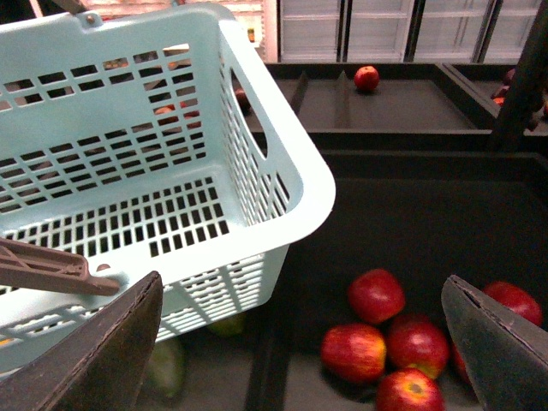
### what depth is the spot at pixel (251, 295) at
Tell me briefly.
Somewhere near 344 mm.

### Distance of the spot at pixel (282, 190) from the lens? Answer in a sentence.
That's 232 mm.

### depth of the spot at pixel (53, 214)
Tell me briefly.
Estimated at 407 mm.

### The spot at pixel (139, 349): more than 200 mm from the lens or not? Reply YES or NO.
NO

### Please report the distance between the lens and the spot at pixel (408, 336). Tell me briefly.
Roughly 419 mm.

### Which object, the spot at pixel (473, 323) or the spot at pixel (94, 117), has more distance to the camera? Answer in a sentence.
It would be the spot at pixel (94, 117).

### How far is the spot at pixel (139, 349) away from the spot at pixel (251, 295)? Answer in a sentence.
It's about 265 mm.

